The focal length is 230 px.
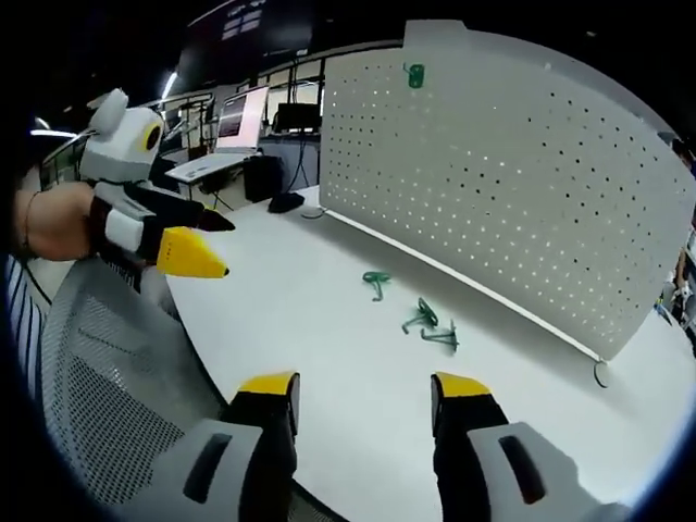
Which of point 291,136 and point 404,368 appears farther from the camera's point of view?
point 291,136

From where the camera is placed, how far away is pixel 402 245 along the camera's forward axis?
1.412 feet

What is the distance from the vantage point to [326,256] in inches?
15.49

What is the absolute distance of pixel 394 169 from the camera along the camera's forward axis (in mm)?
370

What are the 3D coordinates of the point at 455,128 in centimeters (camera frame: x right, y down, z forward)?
(13.5, -20.2, 27.0)

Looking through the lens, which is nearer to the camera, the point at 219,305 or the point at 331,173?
the point at 219,305

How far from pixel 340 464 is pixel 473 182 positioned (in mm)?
376

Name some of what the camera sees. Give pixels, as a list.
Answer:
- grey mesh chair (109, 370)

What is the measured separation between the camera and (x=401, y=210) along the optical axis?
0.398 m

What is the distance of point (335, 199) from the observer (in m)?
0.500

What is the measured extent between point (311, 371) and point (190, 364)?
0.159m

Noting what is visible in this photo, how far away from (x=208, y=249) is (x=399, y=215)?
0.339 metres

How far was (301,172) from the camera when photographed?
85.90 inches

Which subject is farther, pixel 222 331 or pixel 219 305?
pixel 219 305

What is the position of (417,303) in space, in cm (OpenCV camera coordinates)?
(7.8, 5.2, 31.8)

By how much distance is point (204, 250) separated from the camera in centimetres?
11.8

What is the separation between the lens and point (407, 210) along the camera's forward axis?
39.1 centimetres

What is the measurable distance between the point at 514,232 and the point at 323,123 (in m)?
0.426
